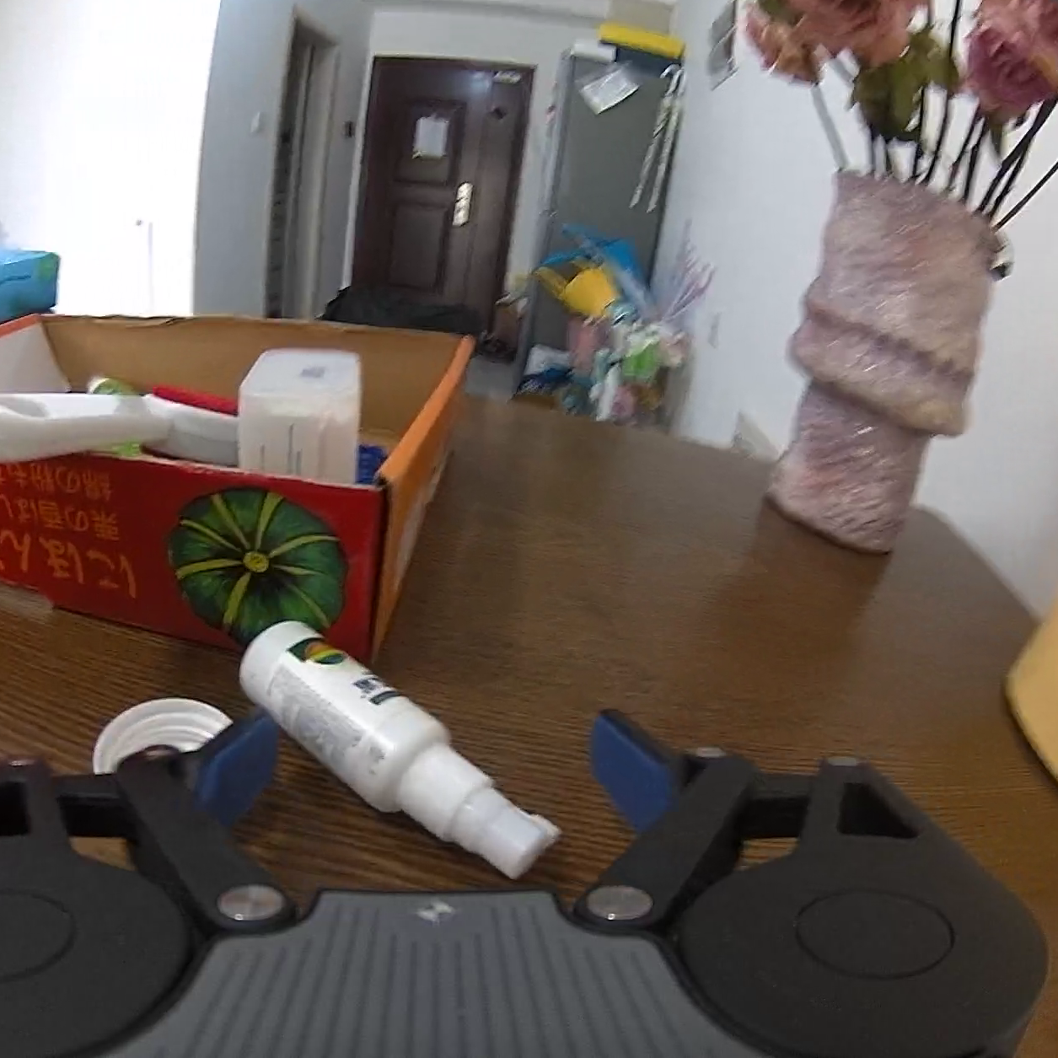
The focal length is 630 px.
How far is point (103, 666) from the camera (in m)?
0.193
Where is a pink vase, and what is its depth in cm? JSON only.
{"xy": [897, 302], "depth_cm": 26.9}
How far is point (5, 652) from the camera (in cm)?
19.0
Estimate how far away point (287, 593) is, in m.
0.189
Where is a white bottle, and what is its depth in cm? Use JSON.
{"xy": [391, 751], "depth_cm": 15.0}
